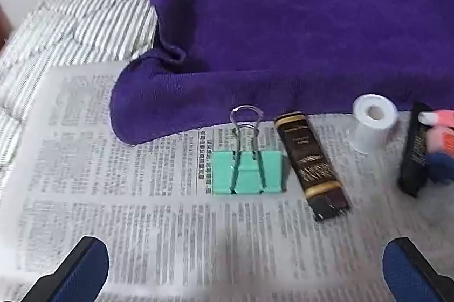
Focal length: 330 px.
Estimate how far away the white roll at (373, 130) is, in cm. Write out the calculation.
True span ≈ 3.9 cm
Endpoints: (372, 152), (377, 94)
Apparent span = √((377 - 372)² + (152 - 94)²) = 58 px
Distance from the camera = focal length · true span / apparent span = 330 · 3.9 / 58 = 22.2 cm
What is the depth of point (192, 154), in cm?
21.9
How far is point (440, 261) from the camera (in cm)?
16.9
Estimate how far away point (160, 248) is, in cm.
17.9
